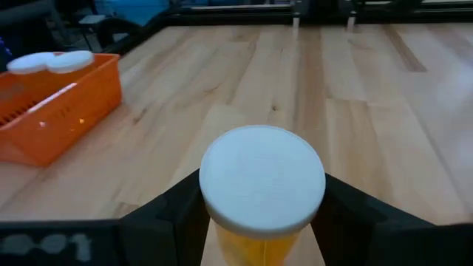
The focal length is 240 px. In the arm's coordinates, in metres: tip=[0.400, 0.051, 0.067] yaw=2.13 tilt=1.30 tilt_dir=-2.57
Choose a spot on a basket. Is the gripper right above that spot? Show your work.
Basket: at (51, 111)
Going straight down, the gripper lands at: (260, 177)
Gap right in the picture ≈ -0.184 m
Gap up in the picture ≈ 0.113 m
Picture right, in the arm's axes = (cos(yaw), sin(yaw)) = (cos(2.13), sin(2.13)) = (-0.531, 0.848)
Picture up, in the arm's axes = (-sin(yaw), cos(yaw)) = (-0.848, -0.531)
Move = gap right * picture right + gap up * picture up = -0.184 * (-0.531, 0.848) + 0.113 * (-0.848, -0.531) = (0.002, -0.216) m
Target = tip + move = (0.400, 0.051) + (0.002, -0.216) = (0.402, -0.165) m
Distance to move = sqrt(0.002^2 + (-0.216)^2) = 0.216 m
Lined up (within 0.02 m)? 0.216 >= 0.02, so no
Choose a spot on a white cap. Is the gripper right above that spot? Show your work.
White cap: at (263, 184)
Going straight down, the gripper lands at: (260, 177)
Gap right in the picture ≈ -0.001 m
Gap up in the picture ≈ -0.024 m
Picture right, in the arm's axes = (cos(yaw), sin(yaw)) = (cos(2.13), sin(2.13)) = (-0.531, 0.848)
Picture up, in the arm's axes = (-sin(yaw), cos(yaw)) = (-0.848, -0.531)
Move = gap right * picture right + gap up * picture up = -0.001 * (-0.531, 0.848) + (-0.024) * (-0.848, -0.531) = (0.021, 0.012) m
Target = tip + move = (0.400, 0.051) + (0.021, 0.012) = (0.421, 0.063) m
Distance to move = sqrt(0.021^2 + 0.012^2) = 0.024 m
Lined up (within 0.02 m)? 0.024 >= 0.02, so no
